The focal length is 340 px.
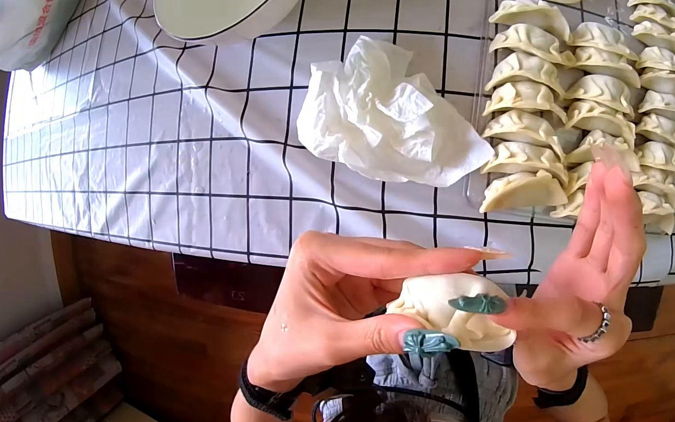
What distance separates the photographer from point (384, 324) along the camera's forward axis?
13.0 centimetres

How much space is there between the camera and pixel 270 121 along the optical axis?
0.260 m

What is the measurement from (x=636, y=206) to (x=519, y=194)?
0.411 ft

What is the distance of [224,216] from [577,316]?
0.266m

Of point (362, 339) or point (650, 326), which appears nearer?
point (362, 339)

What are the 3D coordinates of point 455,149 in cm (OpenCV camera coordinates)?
(8.0, -4.3, 22.2)

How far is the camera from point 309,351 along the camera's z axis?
0.486ft

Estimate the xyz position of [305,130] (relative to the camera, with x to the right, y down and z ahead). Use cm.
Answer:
(-2.3, -5.6, 23.3)

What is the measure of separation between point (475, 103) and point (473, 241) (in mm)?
104

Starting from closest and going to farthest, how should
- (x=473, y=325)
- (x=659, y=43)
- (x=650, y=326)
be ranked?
(x=473, y=325) → (x=659, y=43) → (x=650, y=326)

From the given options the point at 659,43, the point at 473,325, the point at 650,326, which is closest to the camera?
the point at 473,325

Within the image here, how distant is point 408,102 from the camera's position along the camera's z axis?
8.15 inches

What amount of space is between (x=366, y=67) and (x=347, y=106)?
0.033 metres

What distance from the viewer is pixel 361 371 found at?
0.726ft

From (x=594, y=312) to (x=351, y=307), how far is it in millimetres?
125

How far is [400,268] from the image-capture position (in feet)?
0.451

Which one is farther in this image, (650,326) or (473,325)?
(650,326)

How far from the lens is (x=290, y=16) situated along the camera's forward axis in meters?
0.247

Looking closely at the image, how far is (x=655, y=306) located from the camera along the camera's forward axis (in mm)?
430

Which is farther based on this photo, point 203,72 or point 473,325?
point 203,72

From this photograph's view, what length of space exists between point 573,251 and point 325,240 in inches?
5.03

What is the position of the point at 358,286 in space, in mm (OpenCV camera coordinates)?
(10, 39, 174)

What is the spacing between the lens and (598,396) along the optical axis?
23.1cm
